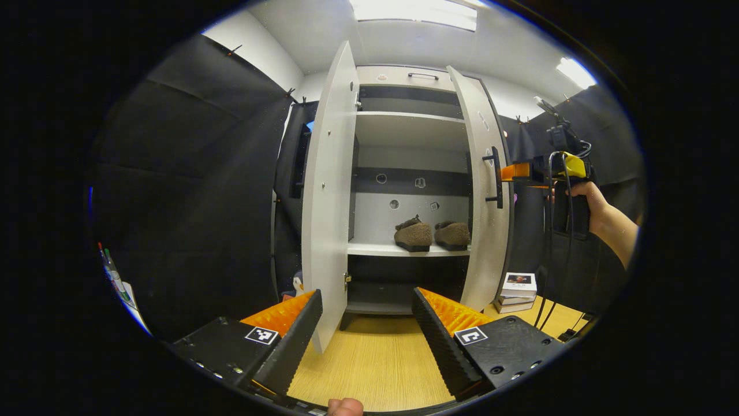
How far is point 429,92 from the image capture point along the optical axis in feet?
1.71

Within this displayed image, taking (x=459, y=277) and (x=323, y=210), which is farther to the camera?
(x=459, y=277)

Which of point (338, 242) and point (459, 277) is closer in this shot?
point (338, 242)

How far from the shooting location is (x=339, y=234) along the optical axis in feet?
1.26

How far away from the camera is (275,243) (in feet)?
3.20

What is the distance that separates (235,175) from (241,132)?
255mm

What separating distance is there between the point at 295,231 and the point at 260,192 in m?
0.32

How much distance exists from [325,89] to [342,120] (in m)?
0.11

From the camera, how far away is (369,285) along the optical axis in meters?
0.66

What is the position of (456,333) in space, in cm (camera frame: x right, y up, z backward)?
(4.7, -7.3, -6.8)

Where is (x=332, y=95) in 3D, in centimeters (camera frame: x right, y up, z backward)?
(-6.2, 22.7, -25.7)

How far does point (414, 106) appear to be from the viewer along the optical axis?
63.4 centimetres

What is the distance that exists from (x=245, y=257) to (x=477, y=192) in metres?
0.98

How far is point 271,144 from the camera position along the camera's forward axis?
3.029ft

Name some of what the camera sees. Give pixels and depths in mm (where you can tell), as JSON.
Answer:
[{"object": "shelf", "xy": [374, 249], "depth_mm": 496}, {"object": "white shoe cabinet", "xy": [411, 130], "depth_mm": 588}, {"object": "wooden floor", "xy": [374, 364]}, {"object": "cable", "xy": [547, 271]}]

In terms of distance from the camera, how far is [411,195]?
74.6 cm

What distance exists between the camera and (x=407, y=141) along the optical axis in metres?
0.69

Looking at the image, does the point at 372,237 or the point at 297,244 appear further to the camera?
the point at 297,244
